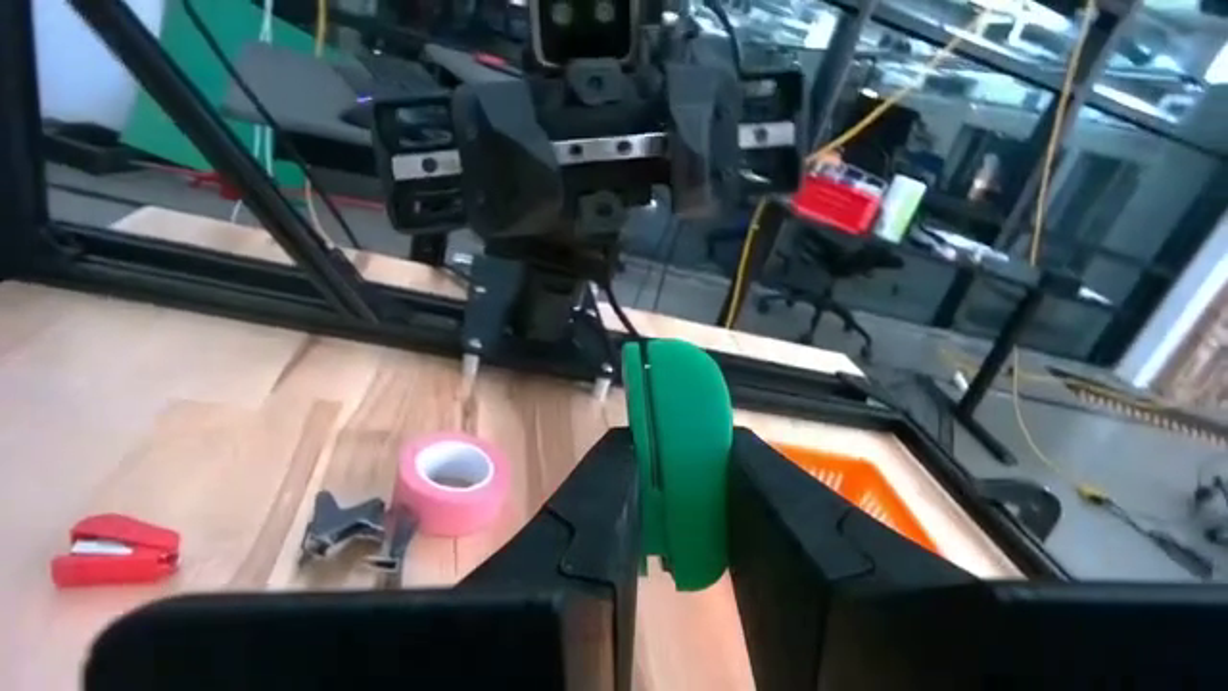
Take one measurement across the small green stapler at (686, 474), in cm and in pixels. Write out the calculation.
Actual size ≈ 3.8 cm
Edges: (671, 339), (699, 591)
Size in pixels = sqrt((699 - 671)^2 + (591 - 339)^2) = 254 px
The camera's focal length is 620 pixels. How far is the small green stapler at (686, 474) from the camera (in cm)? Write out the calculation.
Depth = focal length * actual size / size in pixels = 620 * 3.8 / 254 = 9.3 cm
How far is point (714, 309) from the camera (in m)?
3.341
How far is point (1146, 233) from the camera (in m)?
3.911
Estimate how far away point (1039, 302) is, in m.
2.729
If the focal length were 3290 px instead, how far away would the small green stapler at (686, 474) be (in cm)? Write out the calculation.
Depth = focal length * actual size / size in pixels = 3290 * 3.8 / 254 = 49.2 cm
